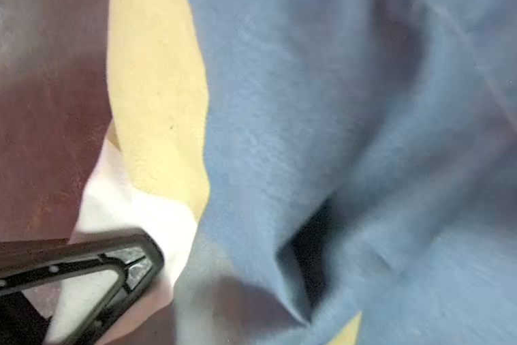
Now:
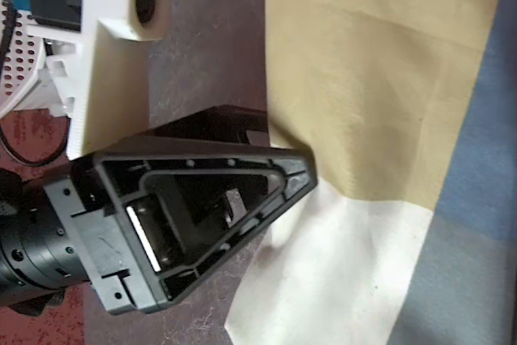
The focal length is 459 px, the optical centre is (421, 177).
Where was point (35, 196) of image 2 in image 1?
moved
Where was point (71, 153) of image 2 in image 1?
moved
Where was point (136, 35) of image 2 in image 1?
moved
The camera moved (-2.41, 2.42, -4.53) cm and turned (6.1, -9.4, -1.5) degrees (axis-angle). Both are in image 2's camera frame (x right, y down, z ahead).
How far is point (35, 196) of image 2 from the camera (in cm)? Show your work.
Match in image 1: it moved, so can't triangulate
Depth ≈ 22.6 cm
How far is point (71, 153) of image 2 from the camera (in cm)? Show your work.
Match in image 1: it moved, so can't triangulate
Depth ≈ 19.9 cm
